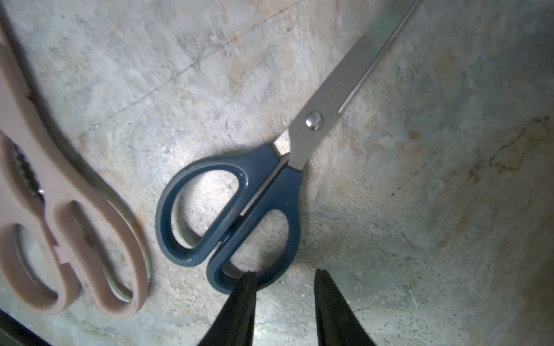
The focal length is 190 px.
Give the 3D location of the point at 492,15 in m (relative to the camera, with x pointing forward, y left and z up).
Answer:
(0.081, -0.088, 0.061)

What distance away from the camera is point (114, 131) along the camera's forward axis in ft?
0.300

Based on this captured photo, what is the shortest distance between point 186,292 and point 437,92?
6.21 inches

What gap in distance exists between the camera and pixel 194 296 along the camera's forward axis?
0.109m

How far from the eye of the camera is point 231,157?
0.296ft

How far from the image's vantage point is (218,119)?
9.0 cm

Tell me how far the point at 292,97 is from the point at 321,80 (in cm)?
1.4

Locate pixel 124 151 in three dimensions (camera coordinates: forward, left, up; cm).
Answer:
(9.3, 7.6, 0.9)

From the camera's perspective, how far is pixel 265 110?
0.089 meters

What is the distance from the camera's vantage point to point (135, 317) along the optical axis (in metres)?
0.112

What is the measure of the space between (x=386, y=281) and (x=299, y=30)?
0.410 ft

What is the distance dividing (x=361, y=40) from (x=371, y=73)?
0.014 m

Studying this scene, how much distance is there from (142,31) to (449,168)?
0.151 meters

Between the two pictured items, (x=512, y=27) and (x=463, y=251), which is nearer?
(x=512, y=27)

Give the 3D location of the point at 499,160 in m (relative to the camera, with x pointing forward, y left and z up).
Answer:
(0.093, -0.105, 0.005)

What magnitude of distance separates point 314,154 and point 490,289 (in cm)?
12.3

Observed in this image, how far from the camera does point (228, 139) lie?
0.301ft

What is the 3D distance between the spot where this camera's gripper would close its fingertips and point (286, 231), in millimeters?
22

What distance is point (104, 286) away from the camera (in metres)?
0.103

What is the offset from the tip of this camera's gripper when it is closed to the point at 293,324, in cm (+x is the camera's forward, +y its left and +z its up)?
(1.7, -0.6, -3.2)

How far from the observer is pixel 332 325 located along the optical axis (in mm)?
64

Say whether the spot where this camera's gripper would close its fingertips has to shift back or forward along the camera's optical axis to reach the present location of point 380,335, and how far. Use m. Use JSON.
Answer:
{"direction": "forward", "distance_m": 0.019}

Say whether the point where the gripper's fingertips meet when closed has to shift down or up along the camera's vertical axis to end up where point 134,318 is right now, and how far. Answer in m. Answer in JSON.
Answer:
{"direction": "down", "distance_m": 0.029}
